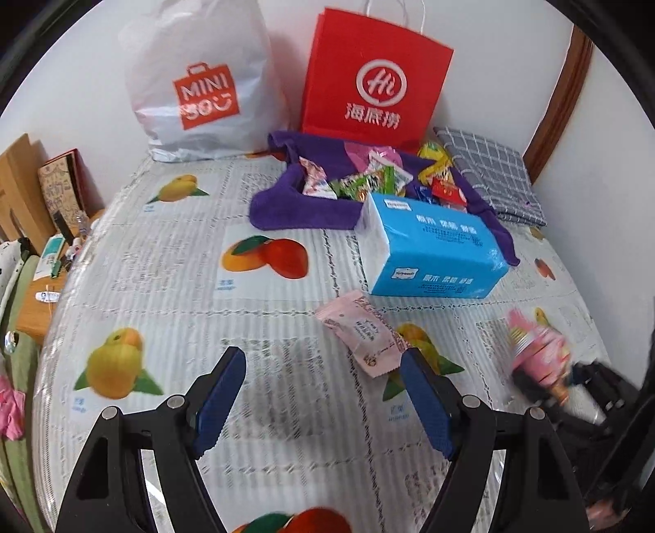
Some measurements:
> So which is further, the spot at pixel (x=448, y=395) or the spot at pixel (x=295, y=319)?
spot at pixel (x=295, y=319)
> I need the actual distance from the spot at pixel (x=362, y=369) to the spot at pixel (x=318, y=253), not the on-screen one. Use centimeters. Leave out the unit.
12.2
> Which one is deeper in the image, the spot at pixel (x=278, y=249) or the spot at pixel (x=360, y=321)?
spot at pixel (x=278, y=249)
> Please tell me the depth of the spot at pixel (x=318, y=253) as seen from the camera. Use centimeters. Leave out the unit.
25.1
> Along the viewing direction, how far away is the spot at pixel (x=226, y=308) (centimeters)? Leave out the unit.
19.5
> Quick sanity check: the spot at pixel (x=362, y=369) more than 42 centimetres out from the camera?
no
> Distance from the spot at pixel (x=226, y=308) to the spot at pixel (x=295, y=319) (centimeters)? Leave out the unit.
5.7
